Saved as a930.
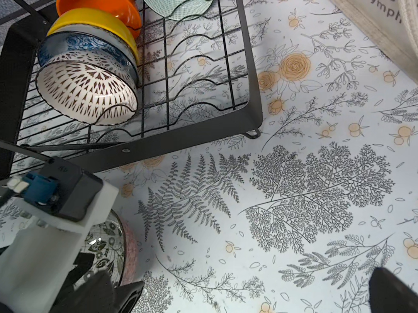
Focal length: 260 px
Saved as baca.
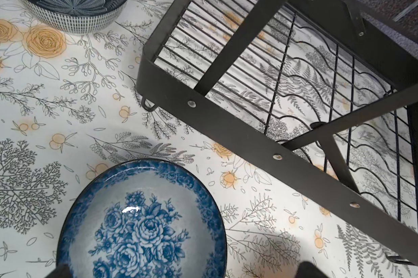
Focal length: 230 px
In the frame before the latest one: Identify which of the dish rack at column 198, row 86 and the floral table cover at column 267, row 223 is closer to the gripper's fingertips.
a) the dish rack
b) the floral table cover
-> b
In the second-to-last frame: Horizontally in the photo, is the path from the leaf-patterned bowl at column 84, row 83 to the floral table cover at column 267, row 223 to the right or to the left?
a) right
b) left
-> a
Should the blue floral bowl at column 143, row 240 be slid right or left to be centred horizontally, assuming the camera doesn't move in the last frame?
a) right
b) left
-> a
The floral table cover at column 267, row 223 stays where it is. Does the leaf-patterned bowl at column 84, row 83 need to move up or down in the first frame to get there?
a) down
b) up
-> a
